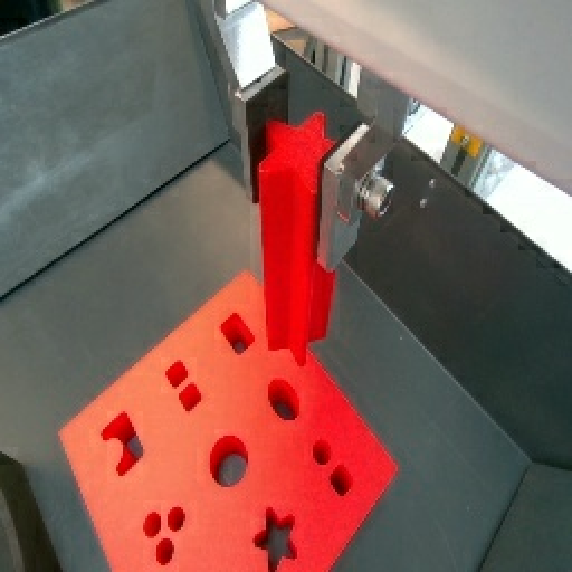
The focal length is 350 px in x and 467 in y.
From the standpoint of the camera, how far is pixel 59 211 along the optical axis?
463mm

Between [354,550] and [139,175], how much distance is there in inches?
18.01

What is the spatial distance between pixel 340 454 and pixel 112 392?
8.90 inches

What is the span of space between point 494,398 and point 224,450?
297mm

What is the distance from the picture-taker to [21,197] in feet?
1.442

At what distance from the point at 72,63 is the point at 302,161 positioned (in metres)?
0.470

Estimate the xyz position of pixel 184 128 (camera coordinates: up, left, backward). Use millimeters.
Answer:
(184, 148, -541)

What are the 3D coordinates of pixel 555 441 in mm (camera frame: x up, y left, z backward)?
(-118, -278, -349)

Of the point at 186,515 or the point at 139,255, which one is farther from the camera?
the point at 139,255

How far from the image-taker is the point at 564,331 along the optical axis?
30.1cm

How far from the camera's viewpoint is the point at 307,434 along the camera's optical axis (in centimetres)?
33.2

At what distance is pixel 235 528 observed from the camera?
295 millimetres

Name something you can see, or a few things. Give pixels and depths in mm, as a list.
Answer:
- peg [291,246]: 142 mm

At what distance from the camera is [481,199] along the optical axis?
31.2 centimetres

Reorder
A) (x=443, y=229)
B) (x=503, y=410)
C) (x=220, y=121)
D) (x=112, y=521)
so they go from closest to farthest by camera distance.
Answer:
(x=112, y=521) < (x=443, y=229) < (x=503, y=410) < (x=220, y=121)

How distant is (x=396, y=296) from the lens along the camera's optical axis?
1.420 ft

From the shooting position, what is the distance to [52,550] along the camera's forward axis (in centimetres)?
32.2

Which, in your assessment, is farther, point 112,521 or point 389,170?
point 389,170
